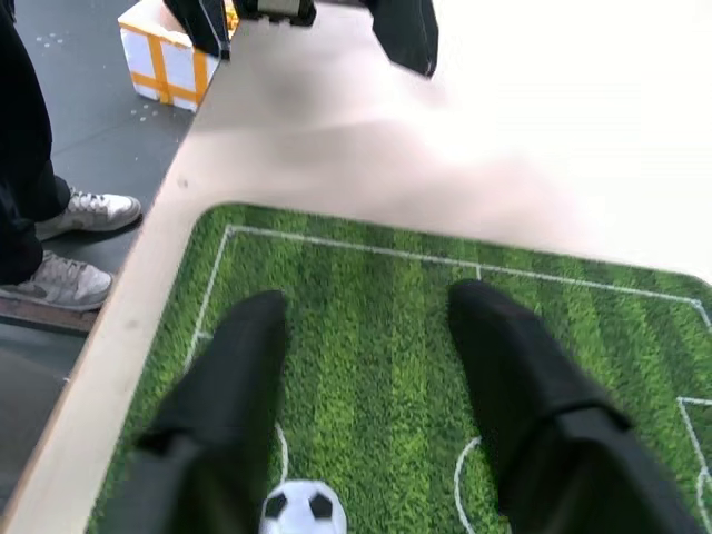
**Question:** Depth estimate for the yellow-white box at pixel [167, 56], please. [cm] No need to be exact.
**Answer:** 90

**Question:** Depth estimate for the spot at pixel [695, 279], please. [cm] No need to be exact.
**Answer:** 21

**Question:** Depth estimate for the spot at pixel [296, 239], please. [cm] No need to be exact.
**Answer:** 18

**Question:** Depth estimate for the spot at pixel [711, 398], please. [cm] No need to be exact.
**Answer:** 17

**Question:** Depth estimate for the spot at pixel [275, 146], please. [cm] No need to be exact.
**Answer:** 21

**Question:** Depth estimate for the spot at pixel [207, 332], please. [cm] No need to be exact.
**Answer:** 15

